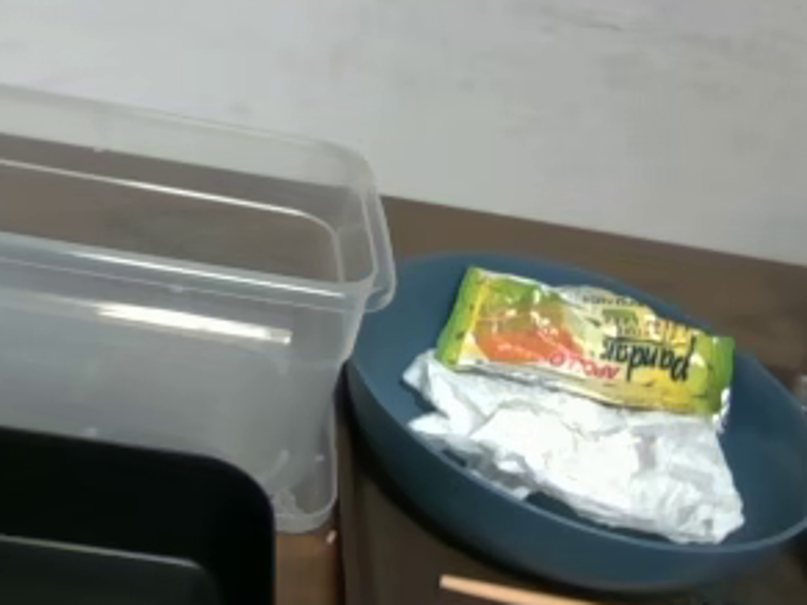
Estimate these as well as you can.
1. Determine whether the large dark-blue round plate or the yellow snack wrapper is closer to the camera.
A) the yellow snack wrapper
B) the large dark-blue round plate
B) the large dark-blue round plate
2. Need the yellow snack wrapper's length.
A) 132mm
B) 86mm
A) 132mm
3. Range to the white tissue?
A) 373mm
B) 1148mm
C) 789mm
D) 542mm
A) 373mm
